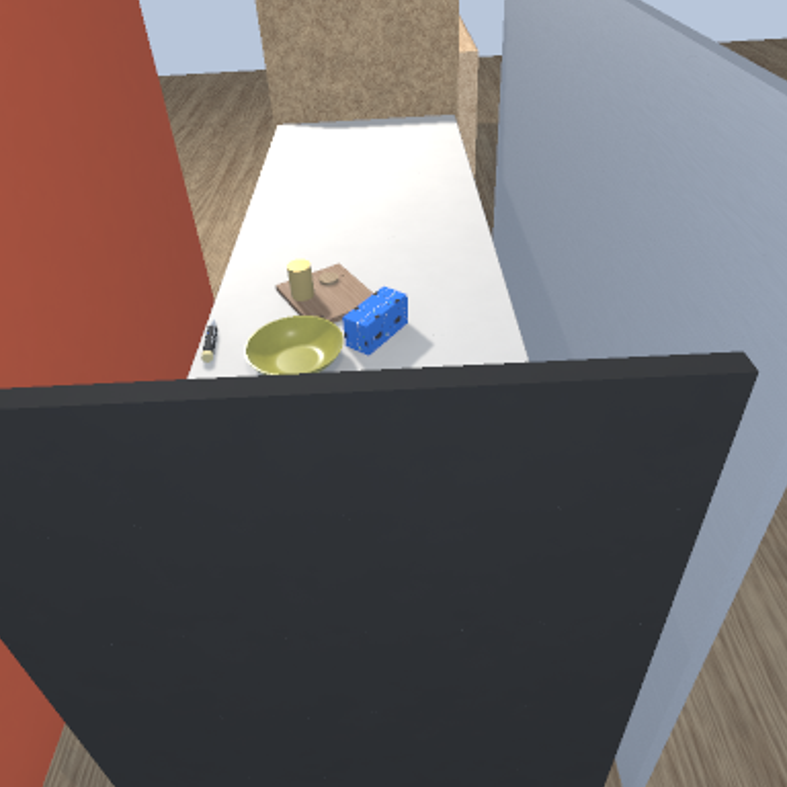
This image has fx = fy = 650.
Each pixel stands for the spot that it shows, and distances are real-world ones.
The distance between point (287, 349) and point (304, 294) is 0.135 m.
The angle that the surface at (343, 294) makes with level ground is 1 degree.
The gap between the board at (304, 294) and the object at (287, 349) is 0.018 m.
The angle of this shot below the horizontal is 42 degrees.
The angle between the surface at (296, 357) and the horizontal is 0 degrees.
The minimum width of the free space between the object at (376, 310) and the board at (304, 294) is 0.028 m.
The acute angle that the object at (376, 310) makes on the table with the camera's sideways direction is 54 degrees.
